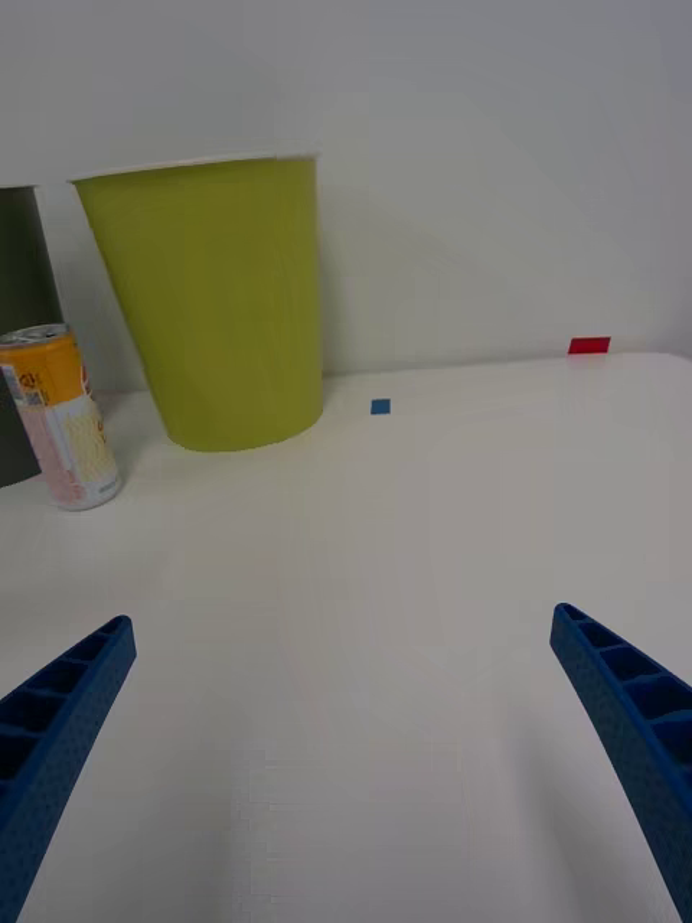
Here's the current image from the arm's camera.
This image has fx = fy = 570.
With x growing to the right, is centre_x minus the light green bin @ [219, 296]'s x less than zero? Format: JSON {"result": "no"}
Which way does the light green bin @ [219, 296] travel if it's shoved outward, away from the photo's middle, right or left? Format: JSON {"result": "left"}
